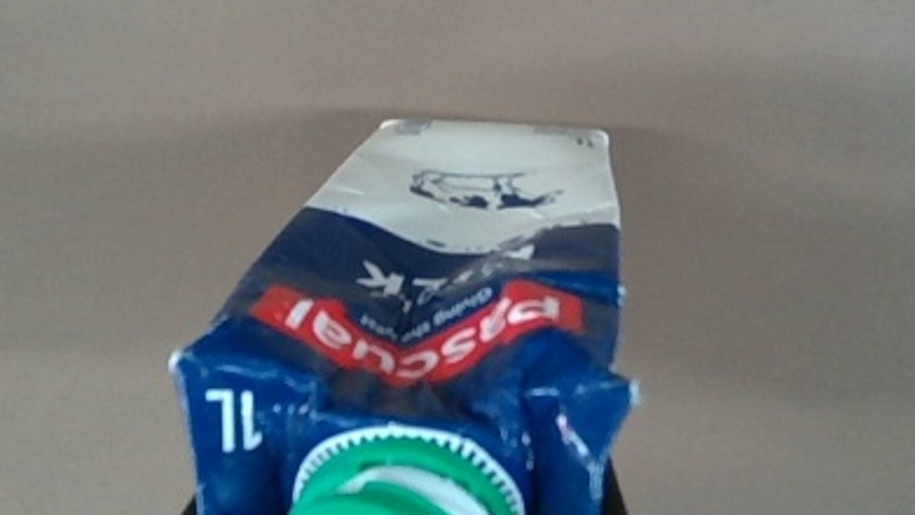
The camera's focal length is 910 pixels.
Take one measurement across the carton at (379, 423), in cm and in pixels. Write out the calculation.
Actual span ~ 5.3 cm
Edges: (188, 423), (621, 423)
Span in pixels = 621 - 188 = 433 px
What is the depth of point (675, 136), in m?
0.35
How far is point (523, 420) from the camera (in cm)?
11.0
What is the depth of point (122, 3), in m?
0.33
